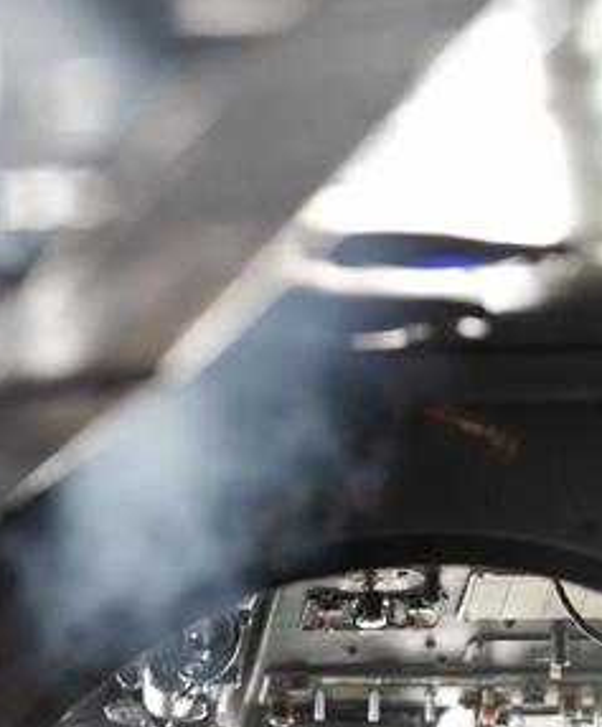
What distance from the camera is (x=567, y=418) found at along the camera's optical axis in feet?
7.13

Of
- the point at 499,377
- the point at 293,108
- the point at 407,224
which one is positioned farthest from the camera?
the point at 499,377

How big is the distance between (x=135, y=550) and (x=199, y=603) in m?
0.08

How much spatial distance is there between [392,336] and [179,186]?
2.60 ft

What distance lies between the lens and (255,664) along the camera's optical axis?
3.69 metres

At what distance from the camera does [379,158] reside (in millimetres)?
1540

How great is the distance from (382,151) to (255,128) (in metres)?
0.30

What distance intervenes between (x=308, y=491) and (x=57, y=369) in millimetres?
685

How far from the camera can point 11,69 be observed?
1.38m

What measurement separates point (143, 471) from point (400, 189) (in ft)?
2.24

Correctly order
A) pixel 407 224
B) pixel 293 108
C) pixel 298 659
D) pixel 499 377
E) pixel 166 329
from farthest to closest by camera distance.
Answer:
pixel 298 659 → pixel 499 377 → pixel 407 224 → pixel 166 329 → pixel 293 108

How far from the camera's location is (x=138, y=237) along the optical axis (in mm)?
1308

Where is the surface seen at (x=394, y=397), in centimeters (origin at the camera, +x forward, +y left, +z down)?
(216, -8, 3)

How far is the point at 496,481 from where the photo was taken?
217 cm

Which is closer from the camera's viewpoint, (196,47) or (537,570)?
(196,47)

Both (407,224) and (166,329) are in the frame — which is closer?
(166,329)

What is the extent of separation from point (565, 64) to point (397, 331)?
61cm

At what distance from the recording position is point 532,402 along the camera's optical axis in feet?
7.14

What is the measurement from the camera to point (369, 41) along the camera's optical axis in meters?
1.19

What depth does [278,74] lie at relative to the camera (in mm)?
1197

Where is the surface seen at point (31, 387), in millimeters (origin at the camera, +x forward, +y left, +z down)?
(1561, 173, 16)

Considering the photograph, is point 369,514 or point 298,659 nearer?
point 369,514

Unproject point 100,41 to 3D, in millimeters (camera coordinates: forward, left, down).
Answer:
(1336, 109, -174)
